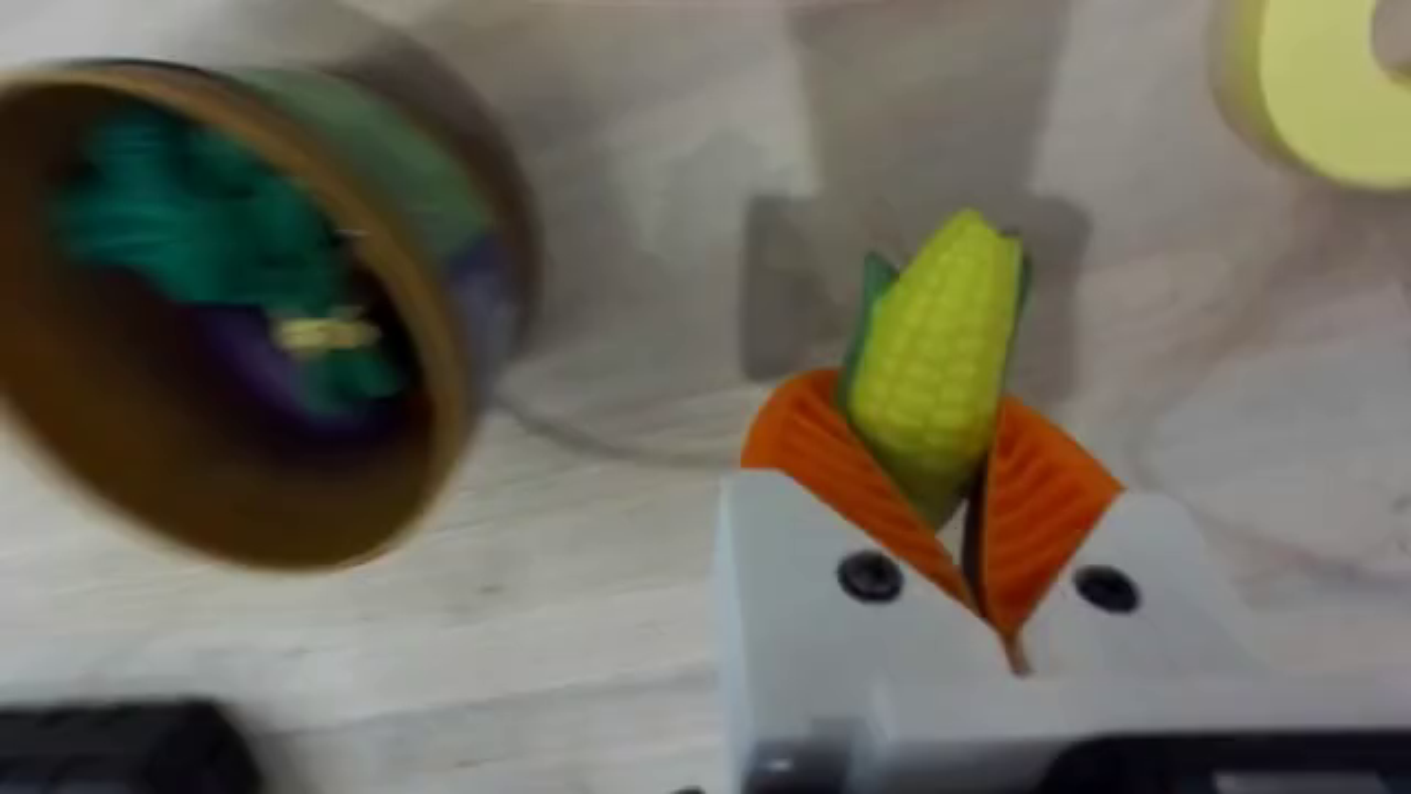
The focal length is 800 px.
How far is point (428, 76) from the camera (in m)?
0.262
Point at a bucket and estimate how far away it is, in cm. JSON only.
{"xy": [128, 406], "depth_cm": 25.6}
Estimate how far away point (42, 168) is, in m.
0.216
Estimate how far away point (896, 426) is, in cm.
17.9
